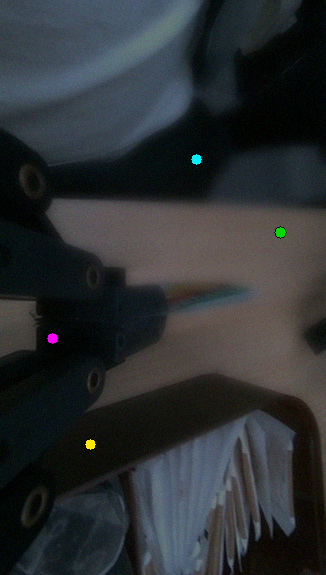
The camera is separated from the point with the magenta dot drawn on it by 81 millimeters.
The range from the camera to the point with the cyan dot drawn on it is 263 millimeters.
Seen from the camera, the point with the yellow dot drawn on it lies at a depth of 135 millimeters.
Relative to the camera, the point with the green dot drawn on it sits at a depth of 269 millimeters.
